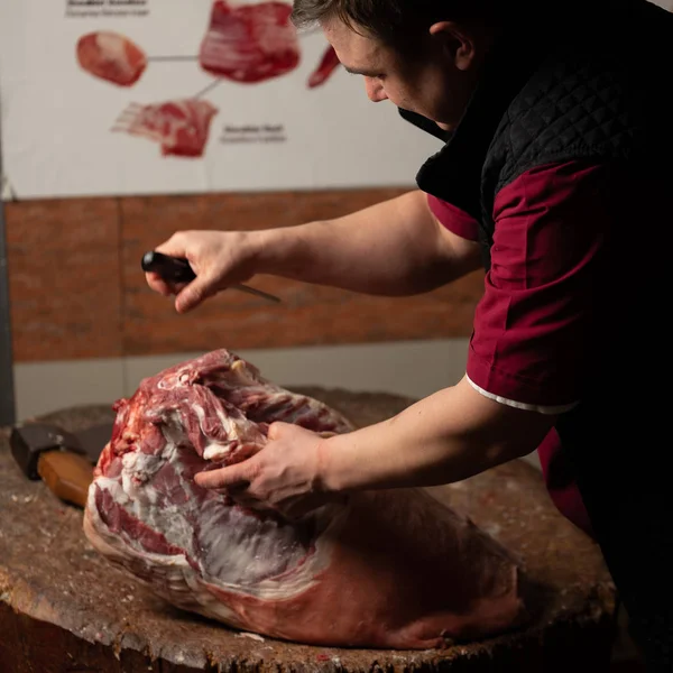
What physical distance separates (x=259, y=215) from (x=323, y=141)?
46 cm

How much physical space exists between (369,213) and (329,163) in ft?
2.75

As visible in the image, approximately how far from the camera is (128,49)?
2.36m

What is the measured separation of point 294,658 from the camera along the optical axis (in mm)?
1392

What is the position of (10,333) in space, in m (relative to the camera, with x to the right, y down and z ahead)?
(-0.85, -0.01, 2.56)

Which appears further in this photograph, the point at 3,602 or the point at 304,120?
the point at 304,120

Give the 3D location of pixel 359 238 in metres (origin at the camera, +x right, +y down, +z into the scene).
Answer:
(0.04, -0.17, 1.69)

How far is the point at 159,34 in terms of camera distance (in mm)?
2357

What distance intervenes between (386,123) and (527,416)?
1525 mm

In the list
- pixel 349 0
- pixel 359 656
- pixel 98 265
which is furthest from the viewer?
pixel 98 265

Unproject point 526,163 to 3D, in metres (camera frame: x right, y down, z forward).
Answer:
(0.21, -0.19, 1.08)

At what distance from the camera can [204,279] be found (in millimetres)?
1575

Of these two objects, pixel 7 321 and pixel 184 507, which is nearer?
pixel 184 507

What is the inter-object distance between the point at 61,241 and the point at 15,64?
2.14 ft

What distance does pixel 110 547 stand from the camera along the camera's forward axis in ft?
4.81

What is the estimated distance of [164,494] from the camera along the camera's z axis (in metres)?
1.47

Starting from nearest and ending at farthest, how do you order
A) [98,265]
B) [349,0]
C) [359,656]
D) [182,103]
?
[349,0] → [359,656] → [182,103] → [98,265]

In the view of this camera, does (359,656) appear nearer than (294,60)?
Yes

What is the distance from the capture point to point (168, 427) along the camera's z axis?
1476 millimetres

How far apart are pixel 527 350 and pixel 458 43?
37cm

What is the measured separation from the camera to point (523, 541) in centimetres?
178

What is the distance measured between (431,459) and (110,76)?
1.56m

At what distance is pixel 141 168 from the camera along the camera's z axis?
97.1 inches
